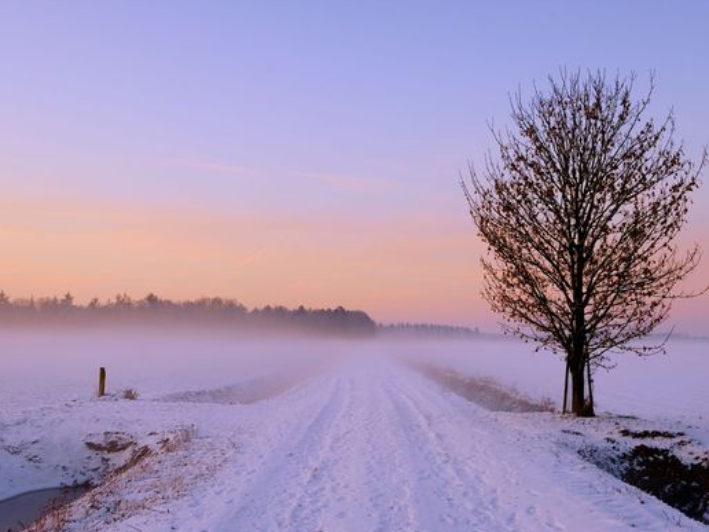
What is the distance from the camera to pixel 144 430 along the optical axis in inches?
849

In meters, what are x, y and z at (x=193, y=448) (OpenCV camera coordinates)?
(-4.54, 5.14, 17.21)

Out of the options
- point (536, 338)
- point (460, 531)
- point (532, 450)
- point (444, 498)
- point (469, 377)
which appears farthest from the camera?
point (469, 377)

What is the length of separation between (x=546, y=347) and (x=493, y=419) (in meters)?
3.39

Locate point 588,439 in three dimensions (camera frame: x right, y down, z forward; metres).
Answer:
(6.83, 5.06, 18.22)

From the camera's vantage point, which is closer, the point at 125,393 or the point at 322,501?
the point at 322,501

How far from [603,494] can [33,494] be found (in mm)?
15676

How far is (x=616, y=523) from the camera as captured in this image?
32.6 feet

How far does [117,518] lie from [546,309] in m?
16.6

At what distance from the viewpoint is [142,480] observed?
14.2 meters

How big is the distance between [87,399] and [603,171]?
82.3 ft

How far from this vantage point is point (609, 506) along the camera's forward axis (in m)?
11.0

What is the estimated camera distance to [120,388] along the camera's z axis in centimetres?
4302

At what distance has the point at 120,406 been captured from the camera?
26.3 meters

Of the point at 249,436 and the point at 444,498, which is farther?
the point at 249,436

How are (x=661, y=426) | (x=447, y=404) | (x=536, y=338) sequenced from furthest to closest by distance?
(x=447, y=404) > (x=536, y=338) > (x=661, y=426)

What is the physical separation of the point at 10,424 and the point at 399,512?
17.8 meters

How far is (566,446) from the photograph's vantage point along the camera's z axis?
56.9 feet

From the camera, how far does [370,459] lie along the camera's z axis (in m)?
14.8

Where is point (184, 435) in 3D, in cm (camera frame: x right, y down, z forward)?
(-531, 529, 1916)

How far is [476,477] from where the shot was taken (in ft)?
42.9

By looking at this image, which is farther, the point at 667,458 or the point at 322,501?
the point at 667,458

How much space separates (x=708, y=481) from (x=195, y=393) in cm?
2862
